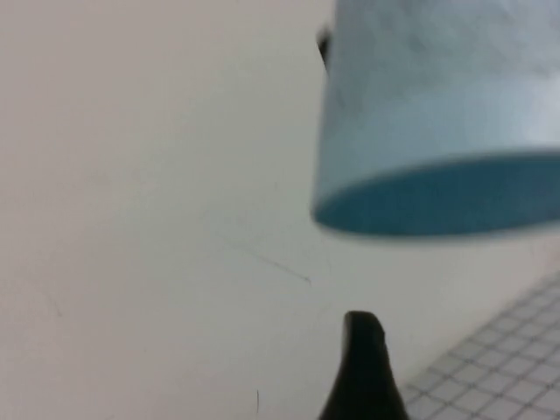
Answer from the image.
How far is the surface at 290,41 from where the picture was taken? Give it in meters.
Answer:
0.577 meters
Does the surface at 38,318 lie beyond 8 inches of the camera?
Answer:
Yes
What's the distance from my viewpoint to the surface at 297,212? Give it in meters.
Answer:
0.616 meters
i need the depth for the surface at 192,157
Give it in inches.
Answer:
20.4 inches
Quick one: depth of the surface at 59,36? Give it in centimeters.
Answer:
43.6 centimeters
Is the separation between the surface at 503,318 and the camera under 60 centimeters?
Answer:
No
